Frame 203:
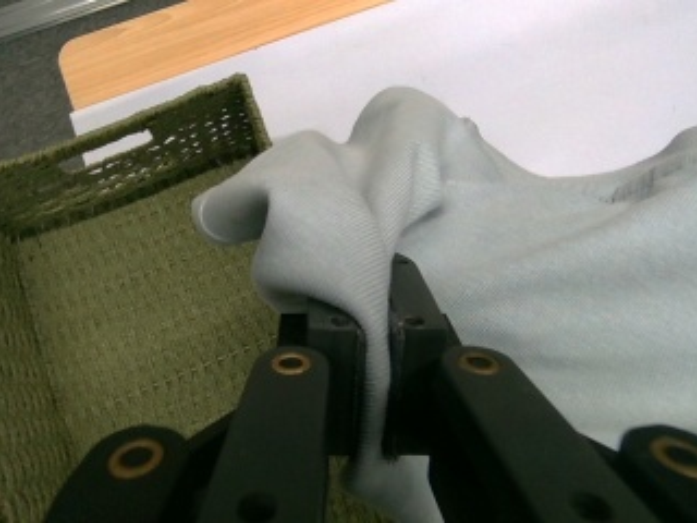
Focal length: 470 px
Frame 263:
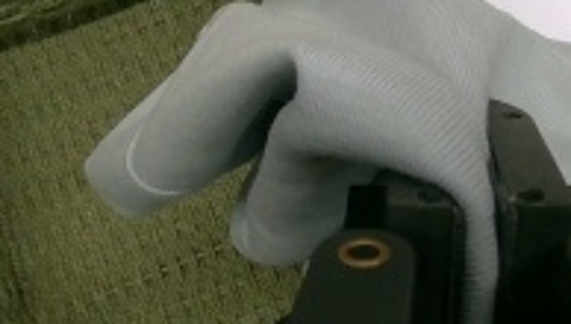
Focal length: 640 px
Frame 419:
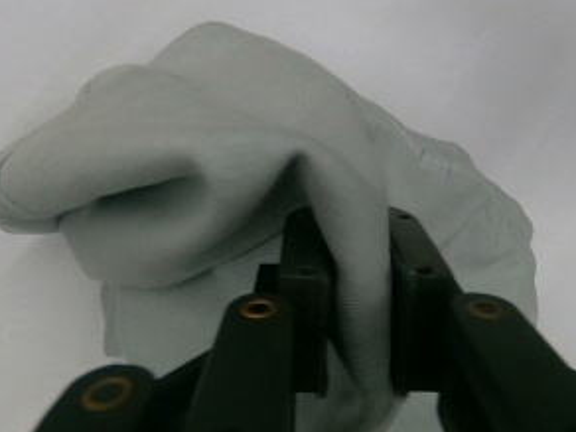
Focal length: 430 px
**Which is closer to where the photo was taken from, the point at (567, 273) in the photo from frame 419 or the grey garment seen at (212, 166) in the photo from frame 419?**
grey garment seen at (212, 166) in the photo from frame 419

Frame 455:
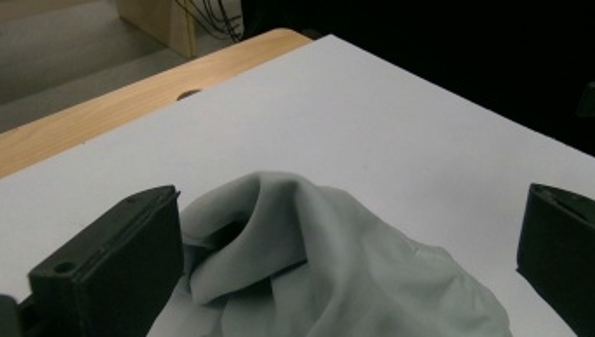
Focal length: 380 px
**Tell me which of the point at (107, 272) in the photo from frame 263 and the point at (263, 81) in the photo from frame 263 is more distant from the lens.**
point at (107, 272) in the photo from frame 263

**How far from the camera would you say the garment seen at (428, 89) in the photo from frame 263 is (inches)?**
3.5

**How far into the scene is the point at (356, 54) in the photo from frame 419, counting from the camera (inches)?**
9.6

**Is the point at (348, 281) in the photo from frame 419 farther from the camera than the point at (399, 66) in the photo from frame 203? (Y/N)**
N

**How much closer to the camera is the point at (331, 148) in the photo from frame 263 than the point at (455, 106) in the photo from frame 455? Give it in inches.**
15.2

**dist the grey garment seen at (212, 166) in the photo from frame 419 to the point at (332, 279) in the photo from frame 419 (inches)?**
1.3

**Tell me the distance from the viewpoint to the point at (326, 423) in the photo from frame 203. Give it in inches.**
2.5

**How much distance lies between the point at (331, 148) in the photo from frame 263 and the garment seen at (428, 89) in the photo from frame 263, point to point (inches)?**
0.7

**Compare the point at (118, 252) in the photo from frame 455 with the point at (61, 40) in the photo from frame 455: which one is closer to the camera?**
point at (118, 252) in the photo from frame 455

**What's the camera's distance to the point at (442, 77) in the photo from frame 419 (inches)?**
9.7

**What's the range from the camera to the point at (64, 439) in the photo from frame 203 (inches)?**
15.2

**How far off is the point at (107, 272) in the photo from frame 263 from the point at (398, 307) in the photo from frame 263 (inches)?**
15.2

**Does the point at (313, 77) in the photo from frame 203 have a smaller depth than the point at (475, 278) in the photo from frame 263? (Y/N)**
N

